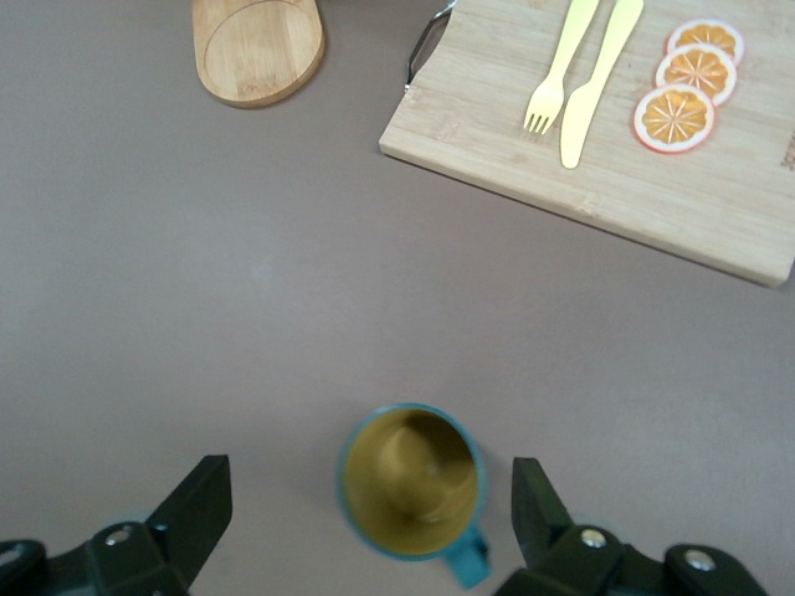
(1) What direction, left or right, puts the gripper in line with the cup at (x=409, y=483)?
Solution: Right, judging by the image.
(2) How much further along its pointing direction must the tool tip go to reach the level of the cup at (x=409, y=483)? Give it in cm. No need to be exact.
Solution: 17 cm or so.
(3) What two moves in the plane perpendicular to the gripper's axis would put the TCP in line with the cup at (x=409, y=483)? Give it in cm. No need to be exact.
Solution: You'd move 2 cm to the right and 8 cm down.
